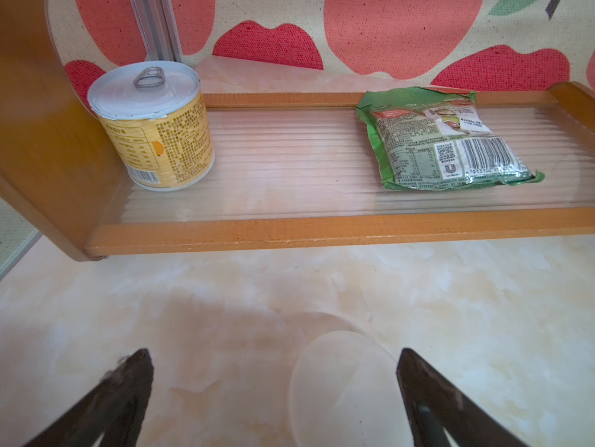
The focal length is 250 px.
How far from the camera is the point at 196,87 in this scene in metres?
0.171

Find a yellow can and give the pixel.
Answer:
(155, 131)

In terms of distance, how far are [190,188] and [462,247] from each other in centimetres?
22.7

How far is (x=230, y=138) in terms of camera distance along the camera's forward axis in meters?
0.251

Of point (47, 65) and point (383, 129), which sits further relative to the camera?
point (383, 129)

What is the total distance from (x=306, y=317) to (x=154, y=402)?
96 mm

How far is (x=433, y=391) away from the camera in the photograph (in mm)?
80

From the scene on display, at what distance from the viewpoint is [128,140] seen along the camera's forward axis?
6.31 inches

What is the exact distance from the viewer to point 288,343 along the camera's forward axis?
15.5 cm

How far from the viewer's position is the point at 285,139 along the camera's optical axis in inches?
10.22

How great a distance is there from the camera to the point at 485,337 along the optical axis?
172 millimetres

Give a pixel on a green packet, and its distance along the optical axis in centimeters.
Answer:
(445, 143), 21.4 centimeters

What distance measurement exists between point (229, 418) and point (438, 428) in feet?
0.327

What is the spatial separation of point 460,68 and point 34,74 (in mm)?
460

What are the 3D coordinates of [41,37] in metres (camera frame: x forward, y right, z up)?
(0.120, -0.138, 0.094)

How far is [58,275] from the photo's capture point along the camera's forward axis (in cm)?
16.1

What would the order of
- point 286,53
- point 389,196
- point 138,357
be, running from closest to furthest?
point 138,357 → point 389,196 → point 286,53

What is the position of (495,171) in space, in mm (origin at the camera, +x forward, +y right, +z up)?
(204, 150, 37)
